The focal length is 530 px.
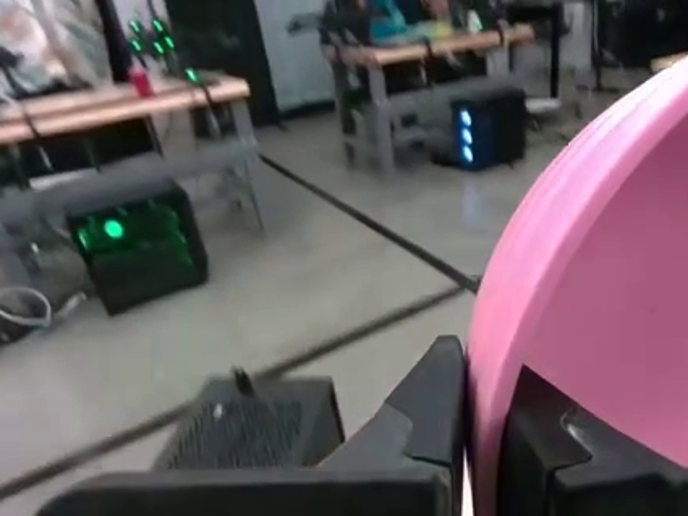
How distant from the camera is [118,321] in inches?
94.47

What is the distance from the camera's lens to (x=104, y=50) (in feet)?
10.490

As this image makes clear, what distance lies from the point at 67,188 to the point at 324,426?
6.858 feet

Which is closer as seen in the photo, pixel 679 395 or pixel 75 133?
pixel 679 395

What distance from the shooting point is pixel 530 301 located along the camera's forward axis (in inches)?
2.86

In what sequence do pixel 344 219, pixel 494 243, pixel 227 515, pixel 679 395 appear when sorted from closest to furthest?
pixel 227 515 < pixel 679 395 < pixel 494 243 < pixel 344 219

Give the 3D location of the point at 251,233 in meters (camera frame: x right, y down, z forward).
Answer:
(-0.496, -0.133, 3.006)

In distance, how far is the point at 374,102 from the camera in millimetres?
3057

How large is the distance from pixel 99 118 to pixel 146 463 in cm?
143.0

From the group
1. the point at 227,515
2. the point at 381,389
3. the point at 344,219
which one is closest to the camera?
the point at 227,515

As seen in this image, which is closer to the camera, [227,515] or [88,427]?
[227,515]

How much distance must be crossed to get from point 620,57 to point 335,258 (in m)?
2.575

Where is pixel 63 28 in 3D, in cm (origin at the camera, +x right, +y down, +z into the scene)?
(-148.8, -123.6, 307.3)

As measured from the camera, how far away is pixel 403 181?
3.293 metres

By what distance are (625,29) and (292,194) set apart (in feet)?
8.349

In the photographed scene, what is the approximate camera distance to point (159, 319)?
2342 mm

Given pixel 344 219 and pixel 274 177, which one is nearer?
pixel 344 219

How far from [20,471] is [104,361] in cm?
49.7

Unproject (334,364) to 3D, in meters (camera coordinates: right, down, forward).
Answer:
(-0.027, 0.364, 1.801)

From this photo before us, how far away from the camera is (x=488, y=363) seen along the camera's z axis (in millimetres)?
80

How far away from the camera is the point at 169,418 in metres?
1.759

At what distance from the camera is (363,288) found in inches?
87.90

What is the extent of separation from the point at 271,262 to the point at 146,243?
1.800 ft
